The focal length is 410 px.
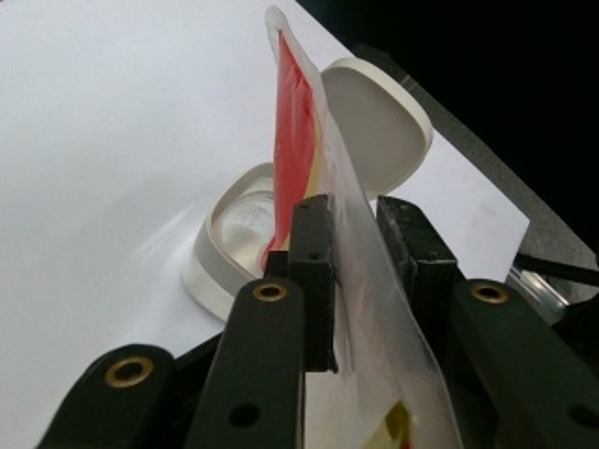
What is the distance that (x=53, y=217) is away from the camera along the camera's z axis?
286 mm

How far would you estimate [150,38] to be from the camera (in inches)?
14.83

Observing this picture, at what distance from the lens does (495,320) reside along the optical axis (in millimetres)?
65

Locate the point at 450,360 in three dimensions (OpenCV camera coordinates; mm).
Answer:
(28, 25, 75)

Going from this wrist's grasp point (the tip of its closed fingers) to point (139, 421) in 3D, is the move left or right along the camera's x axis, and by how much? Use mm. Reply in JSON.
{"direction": "left", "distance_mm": 34}

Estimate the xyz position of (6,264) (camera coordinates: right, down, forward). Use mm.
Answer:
(-187, 26, 265)

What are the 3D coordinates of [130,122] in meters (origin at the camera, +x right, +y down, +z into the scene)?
(-0.138, -0.084, 0.336)

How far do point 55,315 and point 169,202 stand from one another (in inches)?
4.31

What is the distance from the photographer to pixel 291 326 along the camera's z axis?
0.067m

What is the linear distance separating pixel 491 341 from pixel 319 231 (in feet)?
0.145

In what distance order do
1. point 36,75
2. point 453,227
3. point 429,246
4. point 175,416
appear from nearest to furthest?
1. point 175,416
2. point 429,246
3. point 36,75
4. point 453,227

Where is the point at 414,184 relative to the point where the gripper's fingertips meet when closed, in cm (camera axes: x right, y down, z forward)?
(10.8, -4.5, 31.5)

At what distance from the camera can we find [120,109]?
1.108 ft

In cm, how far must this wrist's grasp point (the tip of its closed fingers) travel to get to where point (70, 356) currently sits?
23.0

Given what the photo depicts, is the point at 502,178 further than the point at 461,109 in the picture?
Yes

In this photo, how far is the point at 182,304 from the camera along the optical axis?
29.6 centimetres

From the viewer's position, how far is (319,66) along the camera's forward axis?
0.446m

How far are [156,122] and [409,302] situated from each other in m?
0.315

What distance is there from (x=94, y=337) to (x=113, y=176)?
11.9 cm

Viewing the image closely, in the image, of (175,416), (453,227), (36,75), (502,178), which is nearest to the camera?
(175,416)

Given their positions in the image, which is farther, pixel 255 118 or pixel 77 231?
pixel 255 118

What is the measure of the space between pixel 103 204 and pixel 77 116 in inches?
3.07

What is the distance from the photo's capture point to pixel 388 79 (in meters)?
0.200

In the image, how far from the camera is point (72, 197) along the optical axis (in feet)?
0.970

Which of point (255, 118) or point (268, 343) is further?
point (255, 118)

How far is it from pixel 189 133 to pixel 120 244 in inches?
4.48

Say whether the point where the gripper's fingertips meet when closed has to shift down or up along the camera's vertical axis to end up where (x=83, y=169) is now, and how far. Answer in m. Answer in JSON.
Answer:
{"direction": "up", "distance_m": 0.043}
